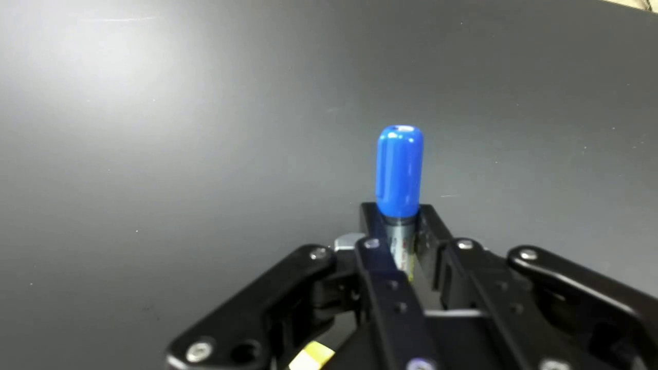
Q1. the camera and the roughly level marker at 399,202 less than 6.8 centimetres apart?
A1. no

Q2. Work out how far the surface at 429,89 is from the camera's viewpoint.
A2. about 34.8 centimetres

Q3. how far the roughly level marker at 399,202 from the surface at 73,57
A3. about 39.1 centimetres

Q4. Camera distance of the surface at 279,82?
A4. about 36.0 centimetres

